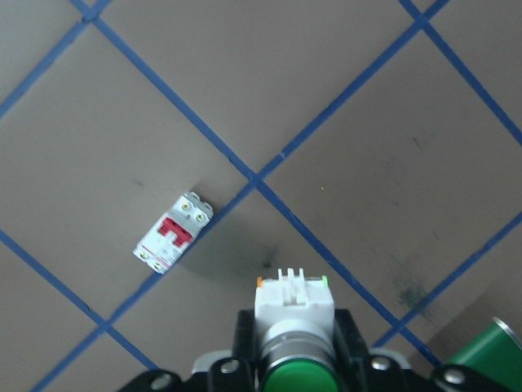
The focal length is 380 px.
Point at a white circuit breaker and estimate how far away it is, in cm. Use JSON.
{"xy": [173, 233], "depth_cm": 37.5}
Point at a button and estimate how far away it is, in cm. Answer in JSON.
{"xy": [298, 376], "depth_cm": 11.8}
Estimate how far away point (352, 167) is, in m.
0.41
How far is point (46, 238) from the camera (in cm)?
41.2
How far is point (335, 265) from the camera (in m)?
0.43
